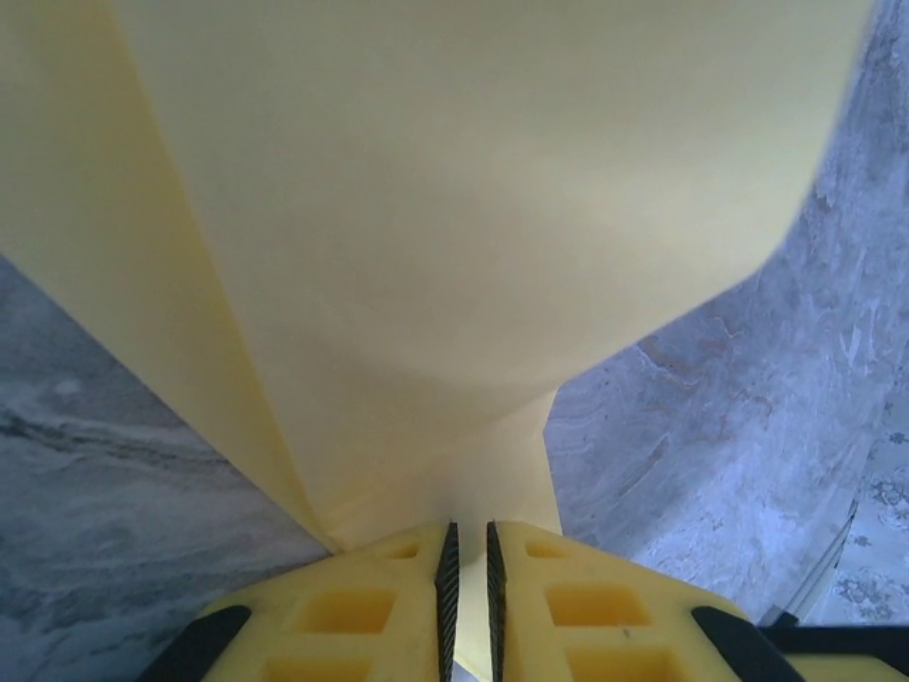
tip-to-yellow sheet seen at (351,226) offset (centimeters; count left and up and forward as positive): [+1.4, +5.5, -0.3]
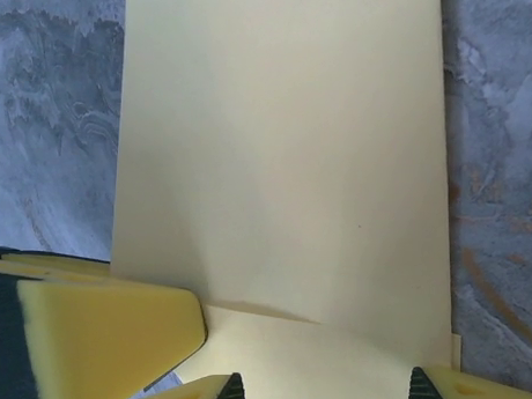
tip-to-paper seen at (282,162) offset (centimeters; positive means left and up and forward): [+1.0, +3.9, +3.3]
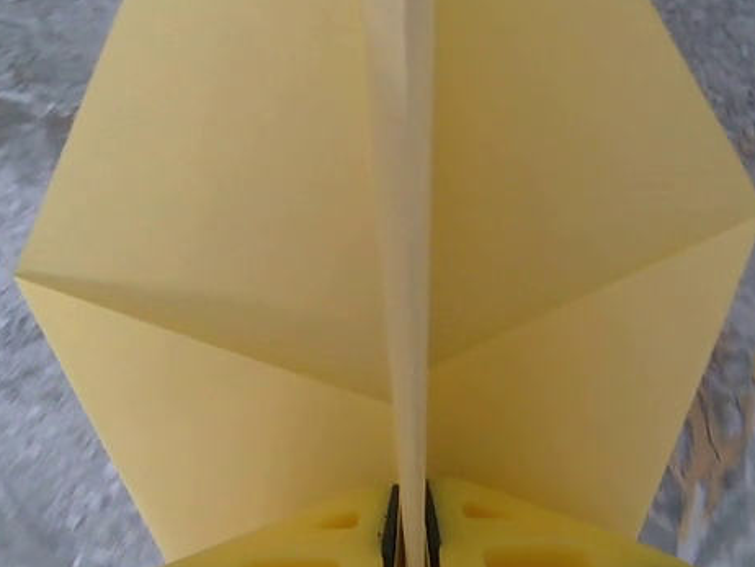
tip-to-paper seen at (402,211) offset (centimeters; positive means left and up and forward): [+0.1, +3.9, +2.0]
